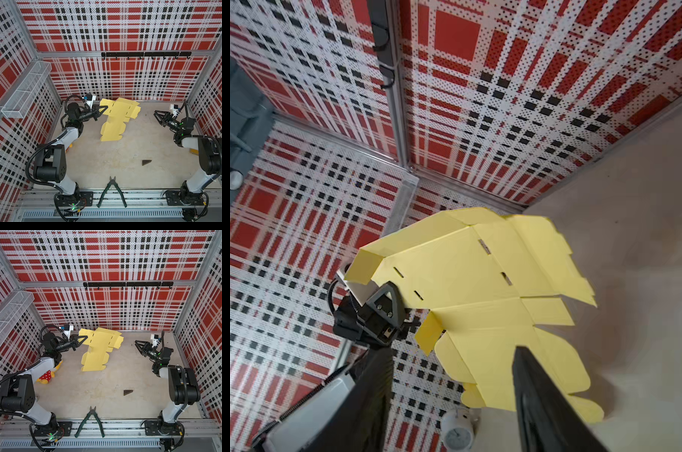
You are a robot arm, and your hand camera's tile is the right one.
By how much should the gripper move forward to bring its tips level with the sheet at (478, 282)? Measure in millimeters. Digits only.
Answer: 162
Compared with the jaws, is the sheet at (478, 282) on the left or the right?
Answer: right
